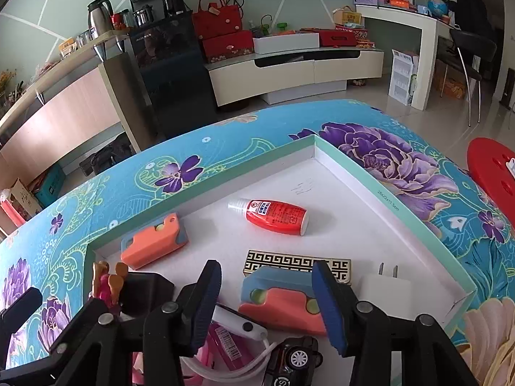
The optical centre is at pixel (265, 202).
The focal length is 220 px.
Question: Please state where the white charger is relative to the camera as three numbers (x, y, z) in meters, using axes x right, y down, z forward.
Answer: (0.079, 0.052, 0.124)

Question: xyz of the red glue bottle relative to the camera, in meters, axes x right, y down, z forward.
Answer: (0.010, 0.005, 0.186)

Question: How many meters is the black toy car from the camera along each axis? The axes are x right, y down, z forward; give signed x, y, z.
Answer: (0.015, 0.089, 0.099)

